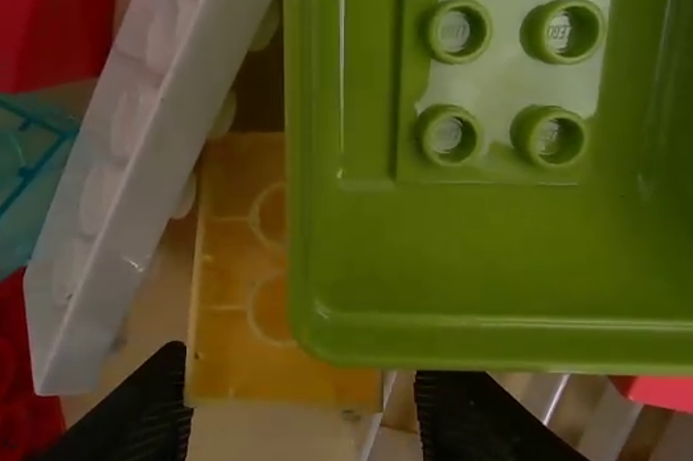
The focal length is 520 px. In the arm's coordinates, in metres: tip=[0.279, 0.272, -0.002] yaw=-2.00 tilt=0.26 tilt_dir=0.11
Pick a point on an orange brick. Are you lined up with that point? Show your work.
Orange brick: pixel (233, 315)
Where the gripper would land: (306, 367)
Offset right in the picture: about -0.011 m
Offset up in the picture: about 0.015 m
Picture right, in the arm's axes = (cos(yaw), sin(yaw)) = (cos(-2.00), sin(-2.00)) = (-0.416, -0.909)
Picture up, in the arm's axes = (-sin(yaw), cos(yaw)) = (0.909, -0.416)
Move = offset right * picture right + offset up * picture up = -0.011 * (-0.416, -0.909) + 0.015 * (0.909, -0.416) = (0.018, 0.004) m
Target = tip + move = (0.279, 0.272) + (0.018, 0.004) = (0.297, 0.276) m
Distance to move = sqrt(0.018^2 + 0.004^2) = 0.018 m
Lined up (within 0.02 m)? 0.018 < 0.02, so yes
